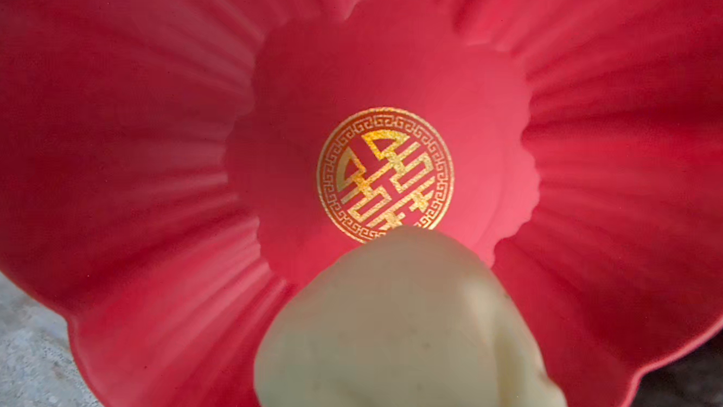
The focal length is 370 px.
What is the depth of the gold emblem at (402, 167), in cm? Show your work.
Physical span: about 5.9 cm
Opposite edges: (318, 185), (451, 158)
Span in the image = sqrt((451 - 318)^2 + (185 - 158)^2) = 136 px
Distance = focal length * physical span / span in the image = 370 * 5.9 / 136 = 16.1 cm
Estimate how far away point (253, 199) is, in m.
0.163
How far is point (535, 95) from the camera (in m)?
0.146
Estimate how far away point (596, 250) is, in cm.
15.8
